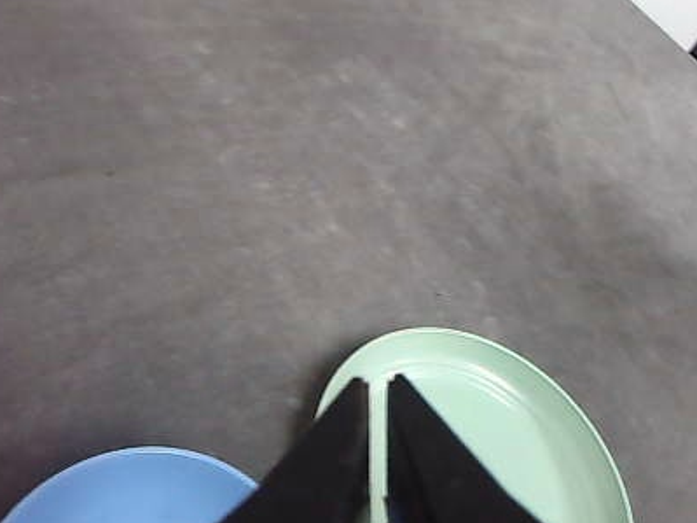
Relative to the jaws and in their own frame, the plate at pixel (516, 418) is 9 centimeters to the right, 23 centimeters down and 33 centimeters forward.
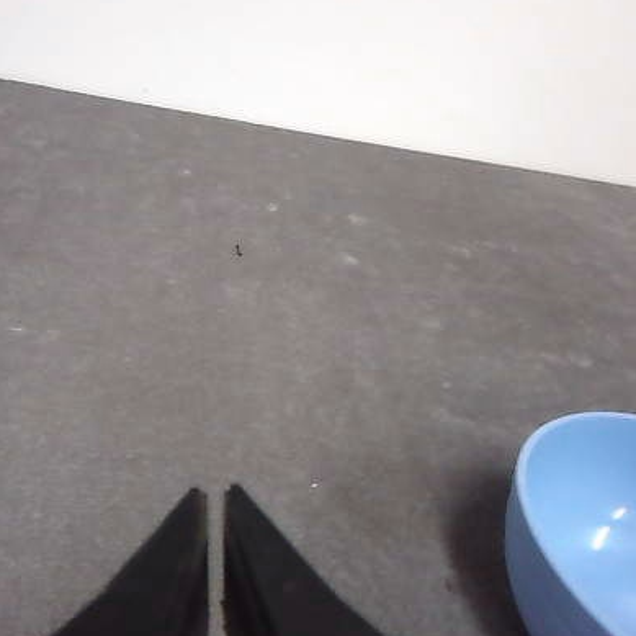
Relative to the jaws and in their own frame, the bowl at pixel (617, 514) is 16 centimeters to the right, 10 centimeters down and 14 centimeters forward.
